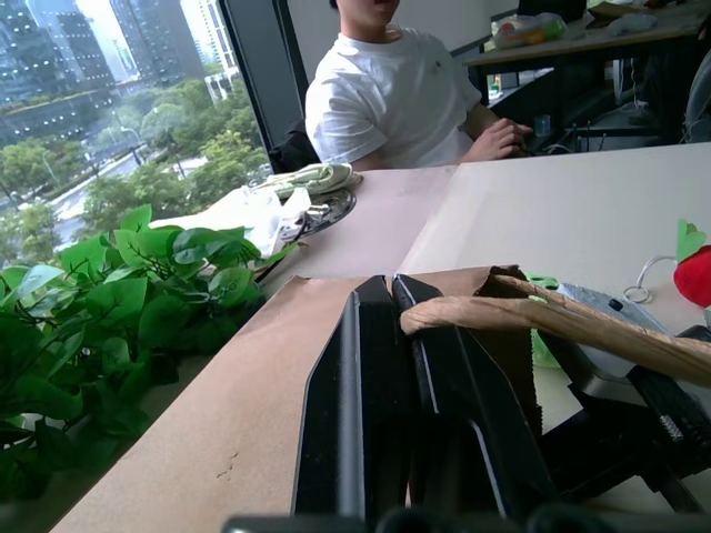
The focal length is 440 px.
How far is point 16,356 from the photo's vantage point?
330 millimetres

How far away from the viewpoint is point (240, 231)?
500 millimetres

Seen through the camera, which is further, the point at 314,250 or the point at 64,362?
the point at 314,250

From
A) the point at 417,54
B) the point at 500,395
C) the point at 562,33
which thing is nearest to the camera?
the point at 500,395

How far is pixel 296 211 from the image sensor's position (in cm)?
60.4

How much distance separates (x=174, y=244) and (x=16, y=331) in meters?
0.15

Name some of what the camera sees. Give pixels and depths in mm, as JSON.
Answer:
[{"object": "white shirt", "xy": [393, 94], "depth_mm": 914}]

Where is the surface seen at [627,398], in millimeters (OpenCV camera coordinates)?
(92, 43, 150)

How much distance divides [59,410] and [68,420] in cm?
1.2

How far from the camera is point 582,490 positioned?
17.7cm

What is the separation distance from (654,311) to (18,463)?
47.2 centimetres

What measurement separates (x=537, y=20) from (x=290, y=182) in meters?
1.06

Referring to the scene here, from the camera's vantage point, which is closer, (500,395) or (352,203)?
(500,395)

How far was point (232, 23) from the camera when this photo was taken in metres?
1.00

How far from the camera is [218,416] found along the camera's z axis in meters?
0.16

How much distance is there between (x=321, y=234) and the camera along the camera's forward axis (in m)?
0.61

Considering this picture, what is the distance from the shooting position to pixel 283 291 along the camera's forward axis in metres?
0.23

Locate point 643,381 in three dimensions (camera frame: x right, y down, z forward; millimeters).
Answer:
(96, 36, 148)
